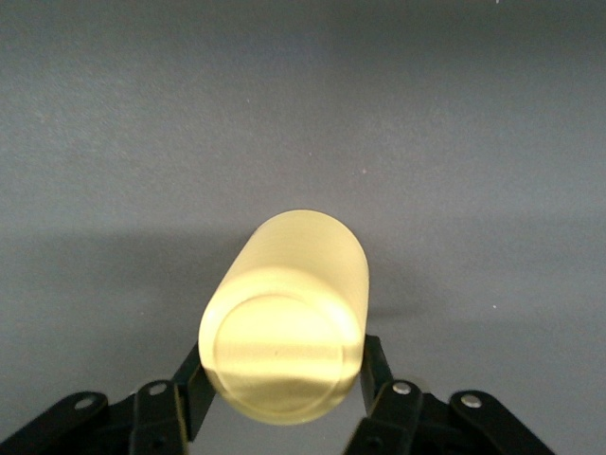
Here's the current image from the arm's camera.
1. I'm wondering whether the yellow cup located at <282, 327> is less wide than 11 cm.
Yes
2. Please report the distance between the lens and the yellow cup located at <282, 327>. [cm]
12.3
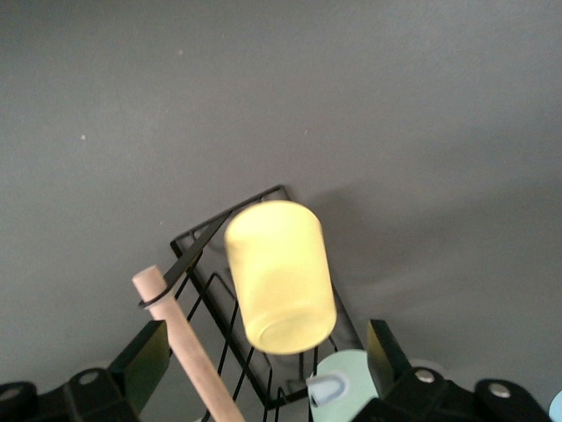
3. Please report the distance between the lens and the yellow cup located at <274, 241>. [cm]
23.0
